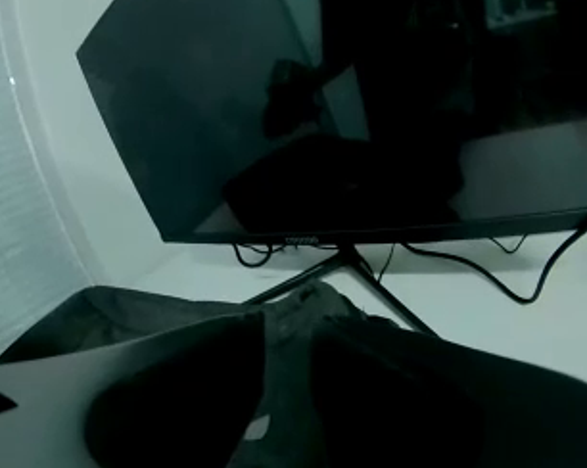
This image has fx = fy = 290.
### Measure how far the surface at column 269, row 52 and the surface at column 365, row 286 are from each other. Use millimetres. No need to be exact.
Roughly 303 mm.

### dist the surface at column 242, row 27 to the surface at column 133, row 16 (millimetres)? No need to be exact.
Roughly 171 mm.

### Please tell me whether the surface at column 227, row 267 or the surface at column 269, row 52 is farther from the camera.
The surface at column 227, row 267.

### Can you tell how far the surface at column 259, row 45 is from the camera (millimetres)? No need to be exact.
Roughly 222 mm.

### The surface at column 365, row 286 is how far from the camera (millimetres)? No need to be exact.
Roughly 383 mm.

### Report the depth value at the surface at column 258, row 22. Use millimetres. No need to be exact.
Roughly 209 mm.

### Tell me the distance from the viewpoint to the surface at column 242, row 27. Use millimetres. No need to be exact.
Roughly 218 mm.

